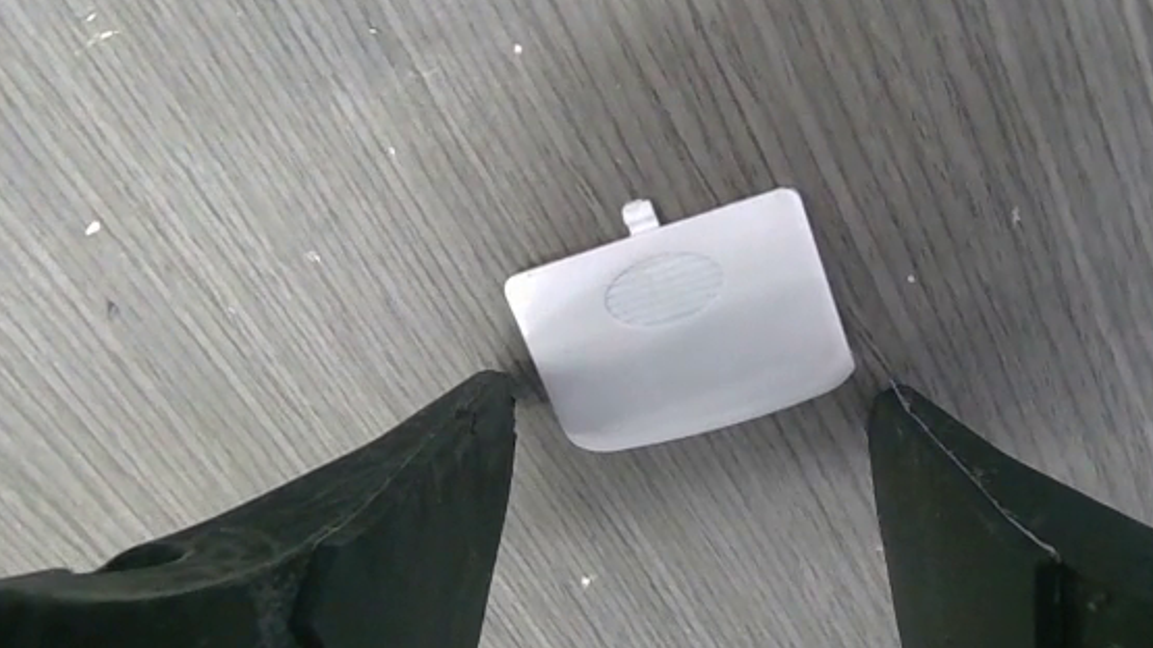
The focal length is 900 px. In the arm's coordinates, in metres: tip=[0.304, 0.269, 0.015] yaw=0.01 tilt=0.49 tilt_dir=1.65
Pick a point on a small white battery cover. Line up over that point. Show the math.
Small white battery cover: pixel (680, 327)
Spot straight below the gripper: (689, 383)
Offset right in the image ≈ -0.001 m
Offset up in the image ≈ 0.010 m
Image right, in the arm's axes = (cos(yaw), sin(yaw)) = (cos(0.01), sin(0.01)) = (1.000, 0.010)
Image up, in the arm's axes = (-sin(yaw), cos(yaw)) = (-0.010, 1.000)
Move = offset right * image right + offset up * image up = -0.001 * (1.000, 0.010) + 0.010 * (-0.010, 1.000) = (-0.001, 0.010) m
Goal = tip + move = (0.304, 0.269) + (-0.001, 0.010) = (0.303, 0.279) m
Distance to move = sqrt((-0.001)^2 + 0.010^2) = 0.010 m
Lined up before moving (within 0.02 m)? 0.010 < 0.02, so yes
